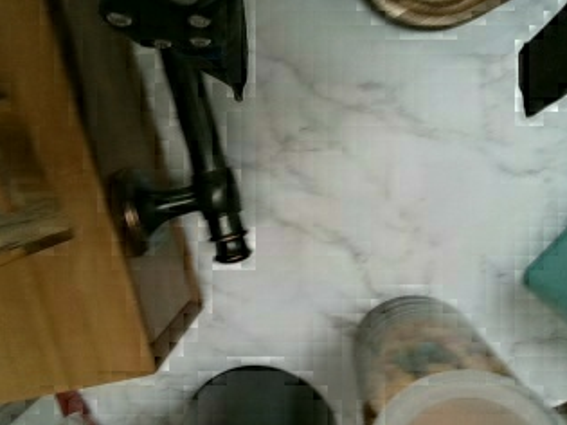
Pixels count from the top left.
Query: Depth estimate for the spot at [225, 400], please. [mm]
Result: about 391 millimetres
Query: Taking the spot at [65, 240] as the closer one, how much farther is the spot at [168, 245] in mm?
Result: about 92 millimetres
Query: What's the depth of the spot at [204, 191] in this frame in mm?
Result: about 318 millimetres
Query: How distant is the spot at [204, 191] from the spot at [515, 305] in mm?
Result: about 240 millimetres
